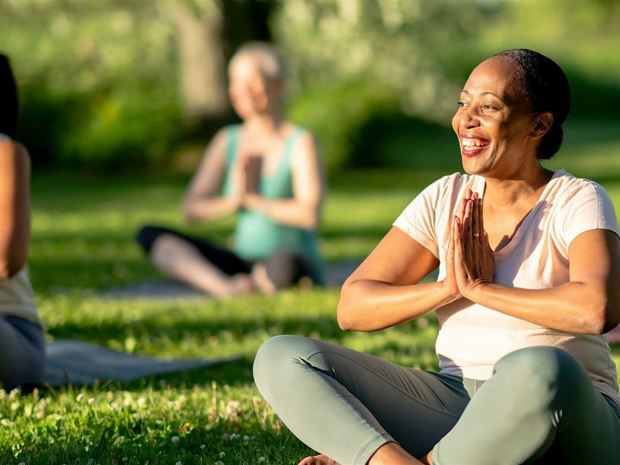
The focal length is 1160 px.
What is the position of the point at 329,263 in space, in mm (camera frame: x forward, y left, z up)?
(10679, -183, -282)

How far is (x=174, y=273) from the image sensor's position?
9.03 m

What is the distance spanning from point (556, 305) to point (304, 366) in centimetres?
83

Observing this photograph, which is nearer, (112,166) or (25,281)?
(25,281)

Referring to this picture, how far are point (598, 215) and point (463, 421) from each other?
837 mm

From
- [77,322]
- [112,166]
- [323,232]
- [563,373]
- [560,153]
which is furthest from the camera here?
[560,153]

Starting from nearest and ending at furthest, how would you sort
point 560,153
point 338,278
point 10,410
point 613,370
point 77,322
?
point 613,370, point 10,410, point 77,322, point 338,278, point 560,153

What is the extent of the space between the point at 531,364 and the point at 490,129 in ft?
3.00

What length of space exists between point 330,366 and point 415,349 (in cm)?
286

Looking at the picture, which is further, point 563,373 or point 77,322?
point 77,322

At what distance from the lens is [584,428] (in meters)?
3.32

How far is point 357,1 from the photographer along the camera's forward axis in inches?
616

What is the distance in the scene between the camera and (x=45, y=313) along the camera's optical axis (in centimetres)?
781

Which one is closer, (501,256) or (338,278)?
(501,256)

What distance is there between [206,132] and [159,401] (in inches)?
593

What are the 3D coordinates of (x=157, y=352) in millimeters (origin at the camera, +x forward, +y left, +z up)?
(6701, 877, -690)

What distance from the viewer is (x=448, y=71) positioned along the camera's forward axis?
21.8 meters

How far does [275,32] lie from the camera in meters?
19.8

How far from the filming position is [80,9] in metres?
17.9

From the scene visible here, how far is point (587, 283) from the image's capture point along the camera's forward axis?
11.6 feet

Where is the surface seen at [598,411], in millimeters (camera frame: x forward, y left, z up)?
(3353, -841, -523)

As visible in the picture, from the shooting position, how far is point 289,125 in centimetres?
858

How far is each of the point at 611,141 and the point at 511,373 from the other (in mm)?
27095
